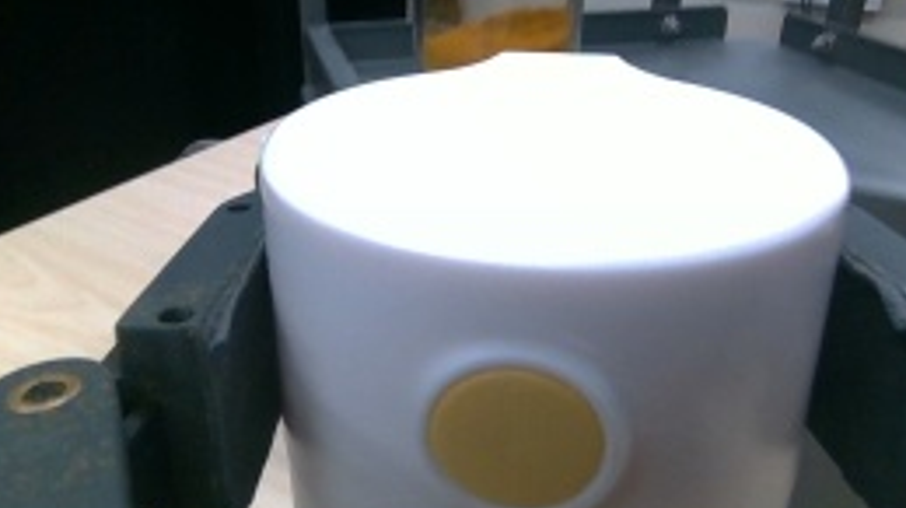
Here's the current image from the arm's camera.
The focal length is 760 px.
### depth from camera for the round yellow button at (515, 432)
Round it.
6 centimeters.

